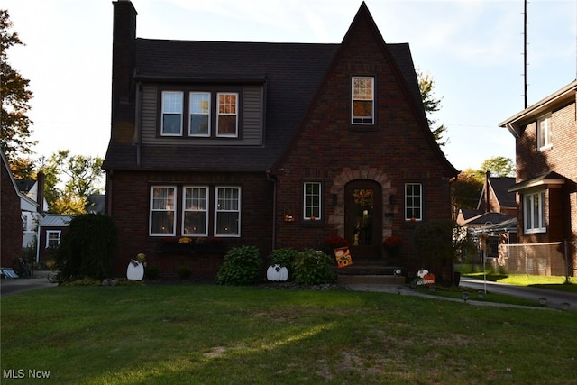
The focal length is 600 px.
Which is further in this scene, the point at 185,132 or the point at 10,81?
the point at 10,81

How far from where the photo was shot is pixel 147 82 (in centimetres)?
1967

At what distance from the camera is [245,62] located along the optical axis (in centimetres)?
2178

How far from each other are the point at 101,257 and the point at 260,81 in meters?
7.53

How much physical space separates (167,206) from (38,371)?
40.7ft

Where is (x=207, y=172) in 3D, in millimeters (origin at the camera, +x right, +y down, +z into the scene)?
(-2577, -634, 19156)

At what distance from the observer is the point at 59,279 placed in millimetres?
17000

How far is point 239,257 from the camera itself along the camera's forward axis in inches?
648

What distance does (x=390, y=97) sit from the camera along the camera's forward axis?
1814cm

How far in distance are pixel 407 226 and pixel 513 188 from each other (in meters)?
11.2

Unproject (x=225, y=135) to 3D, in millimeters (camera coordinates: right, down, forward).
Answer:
(-2076, -1882, 19875)

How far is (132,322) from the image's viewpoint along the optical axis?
31.9ft

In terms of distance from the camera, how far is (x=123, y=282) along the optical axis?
1662cm

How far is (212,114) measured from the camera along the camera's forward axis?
19875 mm

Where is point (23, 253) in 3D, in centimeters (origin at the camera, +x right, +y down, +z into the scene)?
(-1616, 374, 3662)

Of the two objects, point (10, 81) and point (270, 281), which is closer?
point (270, 281)

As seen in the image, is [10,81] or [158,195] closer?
[158,195]

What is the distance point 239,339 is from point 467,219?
165 ft

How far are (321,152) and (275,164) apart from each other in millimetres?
1425

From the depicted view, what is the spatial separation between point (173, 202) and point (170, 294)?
626 centimetres

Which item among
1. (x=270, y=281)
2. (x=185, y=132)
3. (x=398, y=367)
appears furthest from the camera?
(x=185, y=132)

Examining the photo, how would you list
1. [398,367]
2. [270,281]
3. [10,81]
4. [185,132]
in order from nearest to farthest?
1. [398,367]
2. [270,281]
3. [185,132]
4. [10,81]

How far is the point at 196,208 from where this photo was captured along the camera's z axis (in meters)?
19.3
